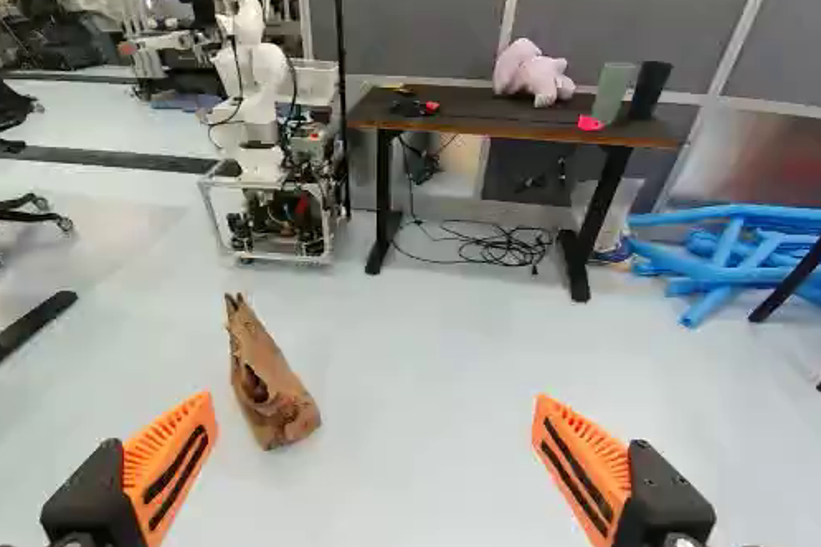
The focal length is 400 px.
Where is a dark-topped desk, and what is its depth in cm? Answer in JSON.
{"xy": [476, 119], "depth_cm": 134.7}
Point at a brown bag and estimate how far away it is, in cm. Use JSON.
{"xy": [273, 405], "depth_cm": 92.5}
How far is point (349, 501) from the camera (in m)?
0.995
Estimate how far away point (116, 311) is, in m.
1.537
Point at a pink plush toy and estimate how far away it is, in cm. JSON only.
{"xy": [536, 73], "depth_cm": 140.9}
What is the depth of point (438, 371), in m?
1.326
